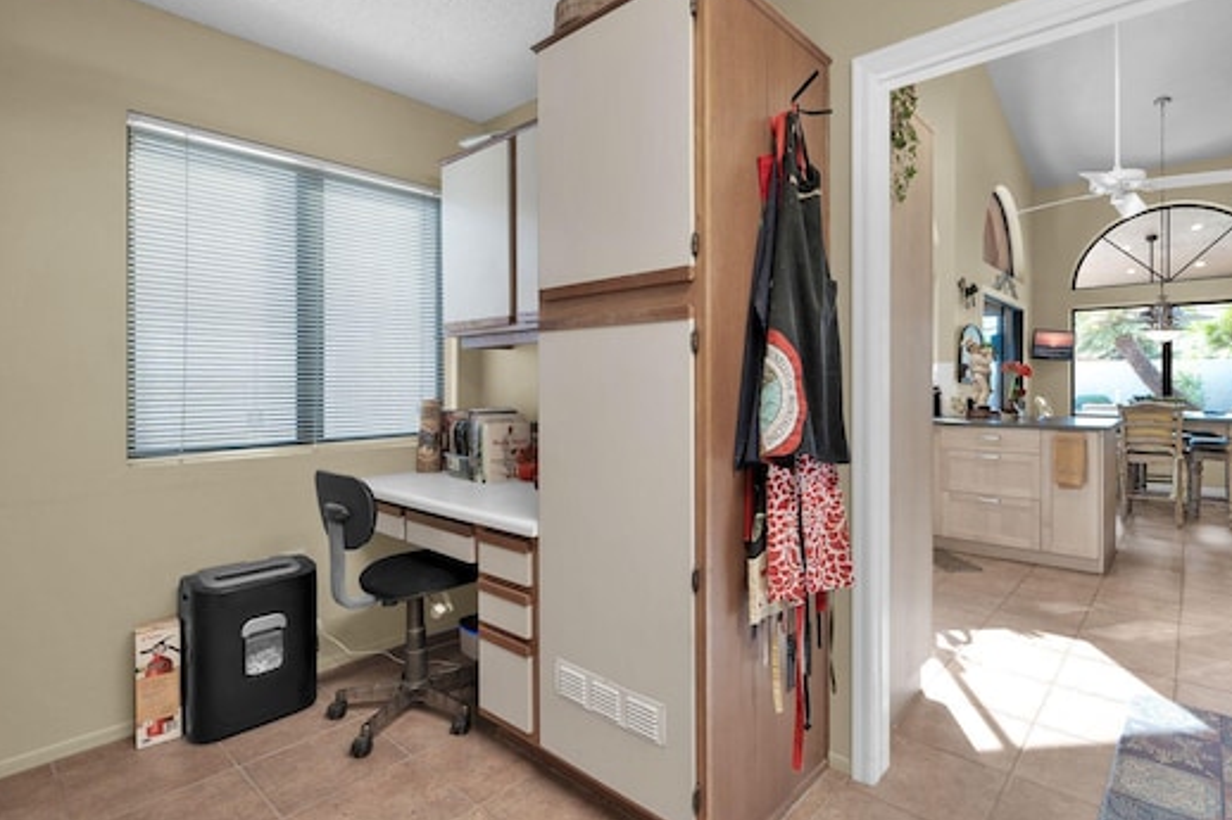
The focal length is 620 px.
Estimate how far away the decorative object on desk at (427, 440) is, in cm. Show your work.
Edge pixels: (430, 398), (428, 472)
Physical size ≈ 37.1 cm
Apparent size = sqrt((430 - 428)^2 + (472 - 398)^2) = 74 px
Depth = focal length * physical size / apparent size = 620 * 37.1 / 74 = 310.8 cm
